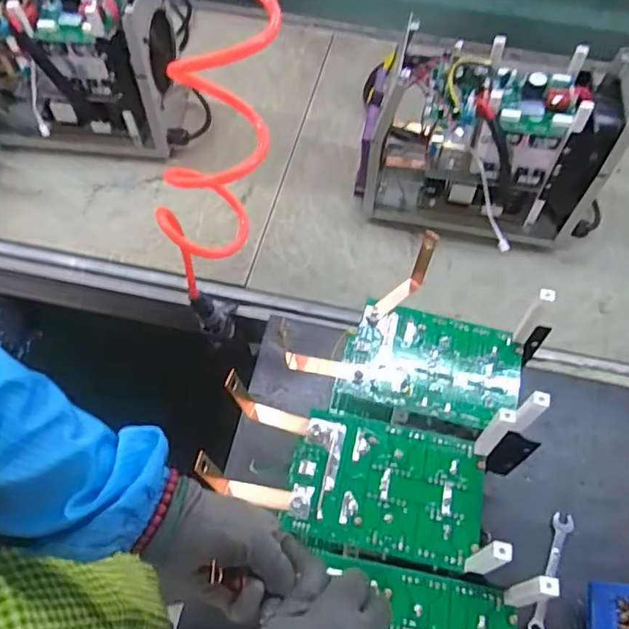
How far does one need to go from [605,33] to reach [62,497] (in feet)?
4.024

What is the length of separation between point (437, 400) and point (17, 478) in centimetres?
35.6

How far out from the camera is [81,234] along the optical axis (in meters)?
0.791

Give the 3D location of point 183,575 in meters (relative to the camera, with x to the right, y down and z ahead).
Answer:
(-0.101, 0.201, 0.426)

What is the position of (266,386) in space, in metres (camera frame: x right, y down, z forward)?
(-0.058, 0.087, 0.671)

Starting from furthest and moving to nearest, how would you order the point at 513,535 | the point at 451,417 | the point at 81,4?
1. the point at 81,4
2. the point at 513,535
3. the point at 451,417

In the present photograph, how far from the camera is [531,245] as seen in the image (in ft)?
2.570

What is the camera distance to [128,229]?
794 mm

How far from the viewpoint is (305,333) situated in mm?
716

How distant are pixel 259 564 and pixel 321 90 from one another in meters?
0.788

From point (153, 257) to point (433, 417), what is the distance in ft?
1.491

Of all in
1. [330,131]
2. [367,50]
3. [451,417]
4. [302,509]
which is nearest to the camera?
[302,509]

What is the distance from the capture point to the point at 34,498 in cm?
36.5

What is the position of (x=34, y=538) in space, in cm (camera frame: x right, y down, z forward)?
(-19.0, 15.2, 38.0)

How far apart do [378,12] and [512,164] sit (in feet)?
1.741

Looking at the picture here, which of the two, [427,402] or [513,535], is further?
[513,535]

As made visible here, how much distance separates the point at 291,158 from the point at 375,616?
2.195 feet

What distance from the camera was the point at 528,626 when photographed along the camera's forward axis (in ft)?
1.749

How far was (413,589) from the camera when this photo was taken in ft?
1.434

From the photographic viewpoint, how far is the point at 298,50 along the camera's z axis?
100.8 cm

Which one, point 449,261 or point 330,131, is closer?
point 449,261

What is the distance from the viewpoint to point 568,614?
1.775 feet

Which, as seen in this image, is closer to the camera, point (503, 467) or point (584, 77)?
point (503, 467)
